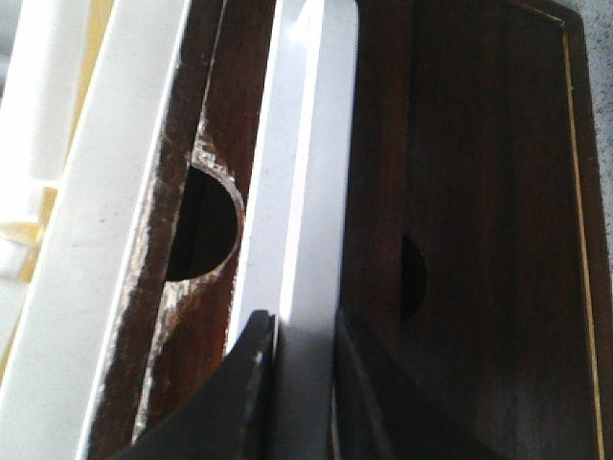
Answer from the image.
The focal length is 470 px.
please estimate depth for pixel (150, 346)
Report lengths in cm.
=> I'd say 15.6 cm.
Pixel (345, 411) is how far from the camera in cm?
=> It's about 9.1 cm away.
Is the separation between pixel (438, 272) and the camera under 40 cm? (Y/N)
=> Y
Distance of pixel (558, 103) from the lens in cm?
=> It's roughly 23.4 cm from the lens.
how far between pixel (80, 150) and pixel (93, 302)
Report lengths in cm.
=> About 5.3 cm, straight-line.
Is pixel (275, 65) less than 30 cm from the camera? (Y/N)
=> Y
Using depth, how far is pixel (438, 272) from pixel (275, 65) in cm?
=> approx 10.3 cm
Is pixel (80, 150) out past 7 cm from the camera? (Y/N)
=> Y
